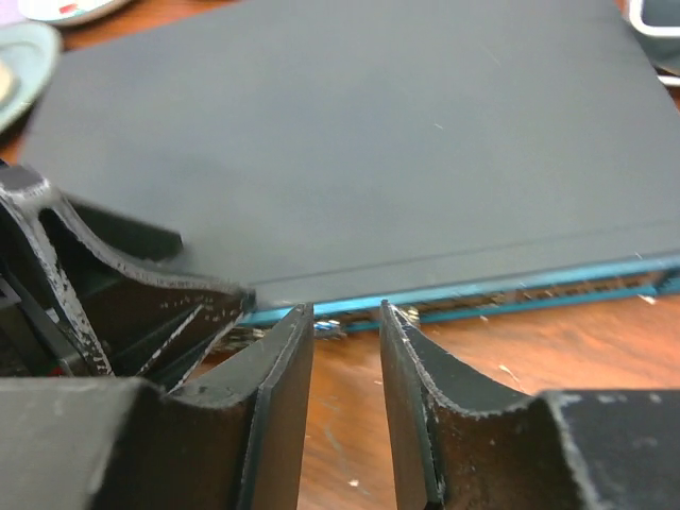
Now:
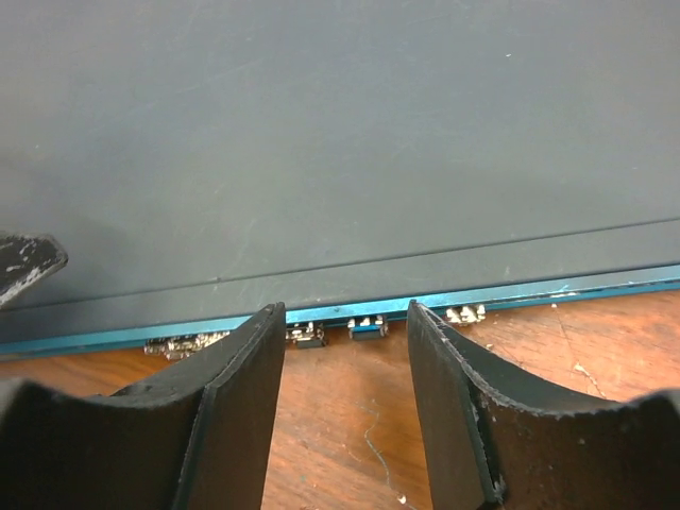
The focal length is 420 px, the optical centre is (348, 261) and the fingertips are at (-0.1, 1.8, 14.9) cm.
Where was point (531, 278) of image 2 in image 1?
[449, 283]
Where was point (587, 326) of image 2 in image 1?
[509, 334]
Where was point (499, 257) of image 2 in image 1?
[426, 267]
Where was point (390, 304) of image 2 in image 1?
[348, 304]
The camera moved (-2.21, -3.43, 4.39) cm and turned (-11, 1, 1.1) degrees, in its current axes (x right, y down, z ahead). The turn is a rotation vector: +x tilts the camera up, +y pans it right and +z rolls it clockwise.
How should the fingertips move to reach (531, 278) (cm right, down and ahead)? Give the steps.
Match in image 1: (449, 283)
Lens distortion: small
Without the rotation = (449, 283) rotated by (11, -1, -1.1) degrees = (442, 200)
Parallax in x = 442 - 531 = -89 px
Pixels from centre = 442 - 348 = 94 px
Depth = (focal length * move right - pixels from centre * move ahead) / parallax = (420 * (-2.21) - 94 * 4.39) / (-89) = (-928.2 - 412.66) / (-89) = -1340.86 / (-89) = 15.1 cm
Right of the camera = (x - centre x) * depth / focal length = (531 - 348) * 15.1 / 420 = 6.6 cm
Down from the camera = (y - centre y) * depth / focal length = (278 - 261) * 15.1 / 420 = 0.6 cm
Offset = (right, down, depth) - fingertips = (6.6, 0.6, 15.1) - (-0.1, 1.8, 14.9) = (6.7, -1.2, 0.2) cm
Between the fingers? no
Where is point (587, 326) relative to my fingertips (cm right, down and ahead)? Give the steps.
Match in image 1: (509, 334)
Lens distortion: small
Without the rotation = (509, 334) rotated by (11, -1, -1.1) degrees = (499, 249)
Parallax in x = 499 - 587 = -88 px
Pixels from centre = 499 - 348 = 151 px
Depth = (focal length * move right - pixels from centre * move ahead) / parallax = (420 * (-2.21) - 151 * 4.39) / (-88) = (-928.2 - 662.89) / (-88) = -1591.09 / (-88) = 18.1 cm
Right of the camera = (x - centre x) * depth / focal length = (587 - 348) * 18.1 / 420 = 10.3 cm
Down from the camera = (y - centre y) * depth / focal length = (326 - 261) * 18.1 / 420 = 2.8 cm
Offset = (right, down, depth) - fingertips = (10.3, 2.8, 18.1) - (-0.1, 1.8, 14.9) = (10.4, 1.0, 3.2) cm
Between the fingers? no
